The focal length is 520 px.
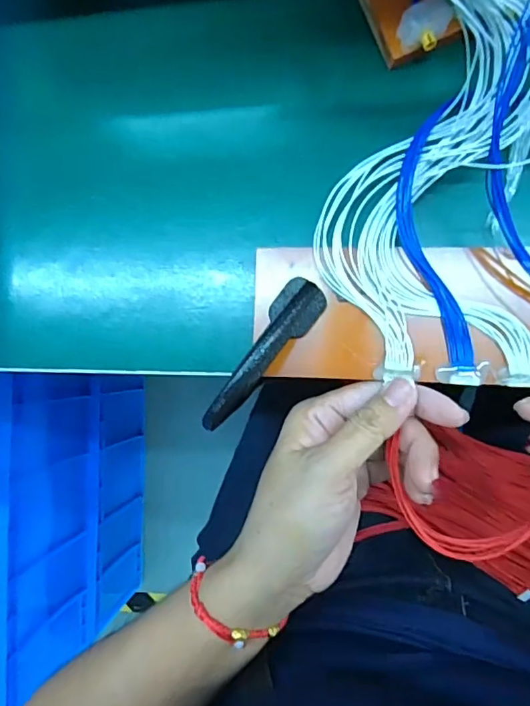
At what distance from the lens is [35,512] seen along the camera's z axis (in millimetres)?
718

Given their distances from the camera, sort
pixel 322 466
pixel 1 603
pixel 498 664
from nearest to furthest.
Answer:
pixel 322 466, pixel 498 664, pixel 1 603

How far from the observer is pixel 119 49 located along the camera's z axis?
346 mm

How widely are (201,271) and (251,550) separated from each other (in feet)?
0.523

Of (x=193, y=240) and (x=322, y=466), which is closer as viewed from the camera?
(x=322, y=466)

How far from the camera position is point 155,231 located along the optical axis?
1.047 ft

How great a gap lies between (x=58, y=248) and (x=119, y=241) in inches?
1.60

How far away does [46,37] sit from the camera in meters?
0.351

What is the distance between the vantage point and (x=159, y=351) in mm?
311

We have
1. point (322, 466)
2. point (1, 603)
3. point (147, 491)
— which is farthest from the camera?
point (147, 491)

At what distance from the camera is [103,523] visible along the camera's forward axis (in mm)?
878

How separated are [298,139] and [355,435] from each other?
0.596 feet

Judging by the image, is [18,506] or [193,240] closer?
[193,240]

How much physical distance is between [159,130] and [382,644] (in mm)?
363

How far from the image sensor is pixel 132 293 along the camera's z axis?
0.316 metres

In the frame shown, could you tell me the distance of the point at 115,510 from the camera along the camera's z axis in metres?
0.930

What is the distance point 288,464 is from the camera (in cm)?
26.6

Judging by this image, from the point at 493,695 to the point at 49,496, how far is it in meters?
0.632

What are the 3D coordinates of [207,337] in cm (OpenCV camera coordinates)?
(-3.4, -0.9, 30.8)

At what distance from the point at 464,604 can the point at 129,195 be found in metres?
0.362

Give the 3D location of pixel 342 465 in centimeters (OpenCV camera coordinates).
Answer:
(3.8, 5.5, 25.4)

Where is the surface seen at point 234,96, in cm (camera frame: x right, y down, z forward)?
(-1.9, -16.4, 33.1)

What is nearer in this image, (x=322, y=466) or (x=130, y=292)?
(x=322, y=466)
